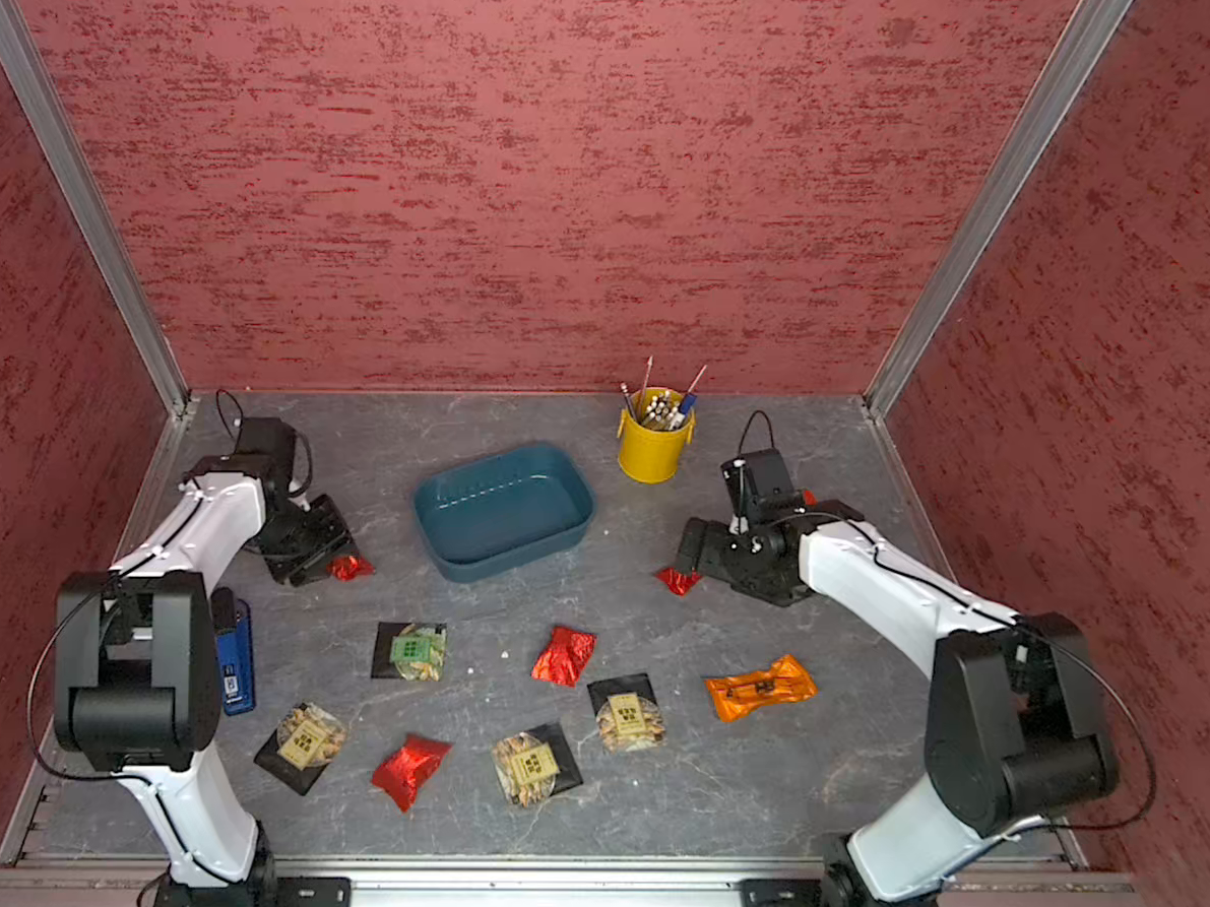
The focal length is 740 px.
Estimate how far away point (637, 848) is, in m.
0.80
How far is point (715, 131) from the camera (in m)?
0.92
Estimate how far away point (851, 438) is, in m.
1.20
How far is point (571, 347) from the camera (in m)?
1.20
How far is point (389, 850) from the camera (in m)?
0.80
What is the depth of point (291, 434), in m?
0.83
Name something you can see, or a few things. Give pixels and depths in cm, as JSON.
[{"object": "orange foil tea bag", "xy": [785, 681], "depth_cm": 90.3}, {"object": "clear tea bag", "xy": [628, 717], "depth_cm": 88.9}, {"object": "clear tea bag", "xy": [526, 769], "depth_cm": 85.0}, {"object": "yellow metal pencil bucket", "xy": [651, 428], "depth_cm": 103.3}]
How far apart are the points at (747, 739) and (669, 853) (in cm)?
16.4
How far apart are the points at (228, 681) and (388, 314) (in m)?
0.58
